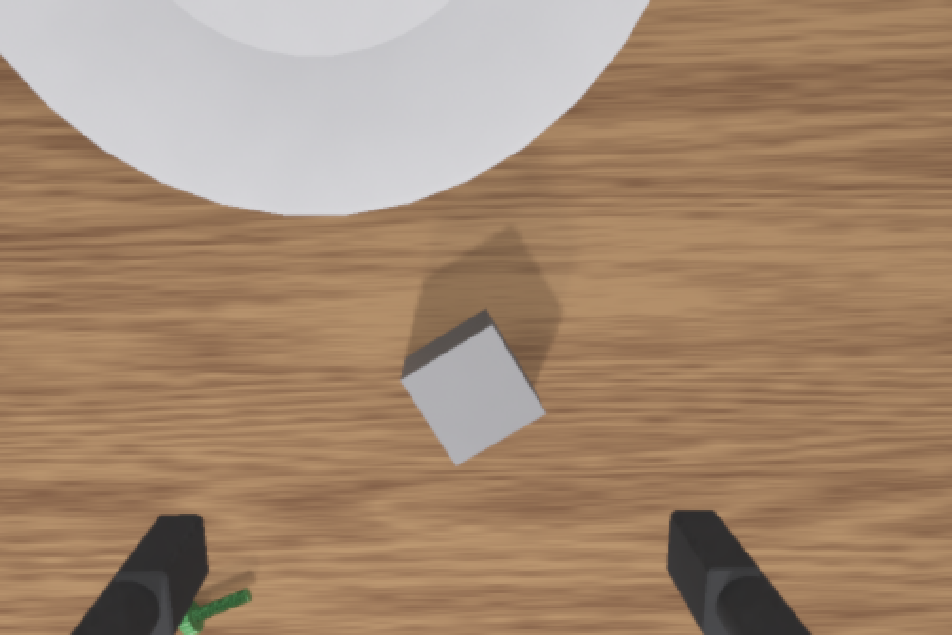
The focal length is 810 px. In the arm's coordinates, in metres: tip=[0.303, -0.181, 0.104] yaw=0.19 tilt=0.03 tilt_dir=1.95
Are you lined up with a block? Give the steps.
Block: pixel (471, 387)
Going straight down, the gripper lands at: (437, 392)
Error right in the image ≈ 0.012 m
Error up in the image ≈ 0.002 m
Image right, in the arm's axes = (cos(yaw), sin(yaw)) = (cos(0.19), sin(0.19)) = (0.982, 0.189)
Image up, in the arm's axes = (-sin(yaw), cos(yaw)) = (-0.189, 0.982)
Move = error right · image right + error up · image up = 0.012 · (0.982, 0.189) + 0.002 · (-0.189, 0.982) = (0.011, 0.004) m
Target = tip + move = (0.303, -0.181) + (0.011, 0.004) = (0.314, -0.177) m
Length of the move = √(0.011² + 0.004²) = 0.012 m
Lined up (within 0.02 m)? 0.012 < 0.02, so yes
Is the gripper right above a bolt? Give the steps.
Bolt: pixel (211, 611)
Going straight down, the gripper lands at: (437, 392)
Error right in the image ≈ -0.093 m
Error up in the image ≈ -0.097 m
Image right, in the arm's axes = (cos(yaw), sin(yaw)) = (cos(0.19), sin(0.19)) = (0.982, 0.189)
Image up, in the arm's axes = (-sin(yaw), cos(yaw)) = (-0.189, 0.982)
Move = error right · image right + error up · image up = -0.093 · (0.982, 0.189) + (-0.097) · (-0.189, 0.982) = (-0.073, -0.113) m
Target = tip + move = (0.303, -0.181) + (-0.073, -0.113) = (0.230, -0.294) m
Length of the move = √((-0.073)² + (-0.113)²) = 0.135 m
Lined up (within 0.02 m)? 0.135 ≥ 0.02, so no
